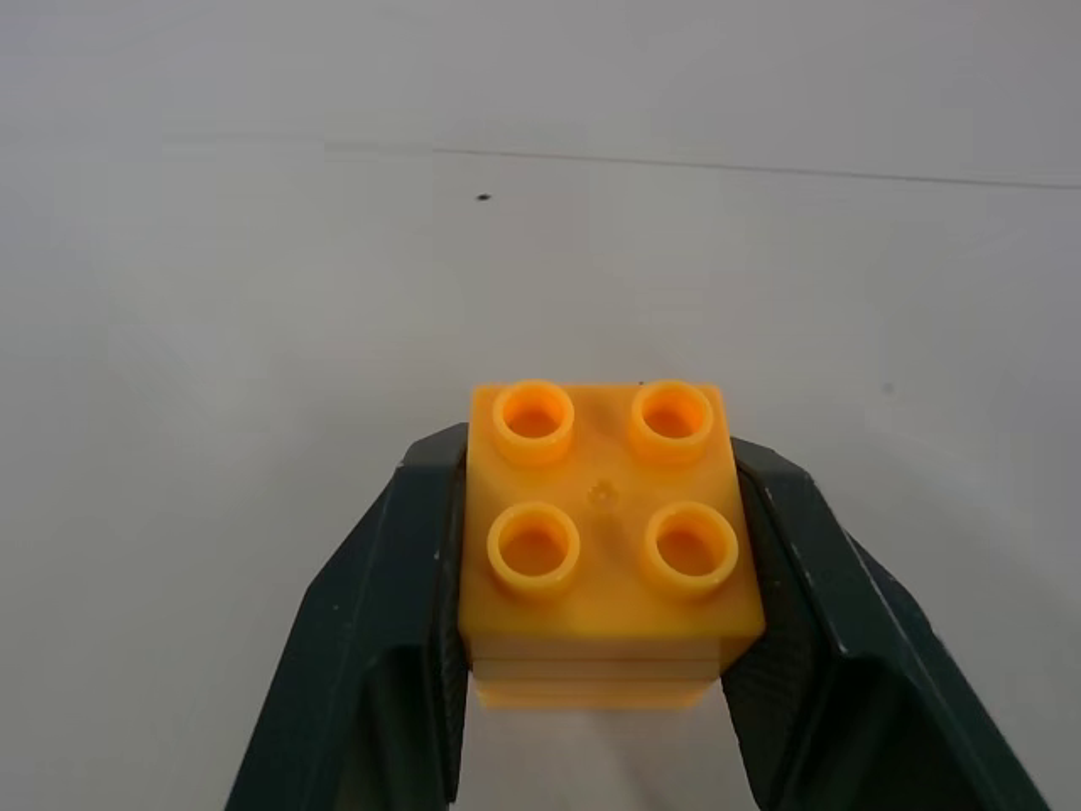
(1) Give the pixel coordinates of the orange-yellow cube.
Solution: (603, 544)
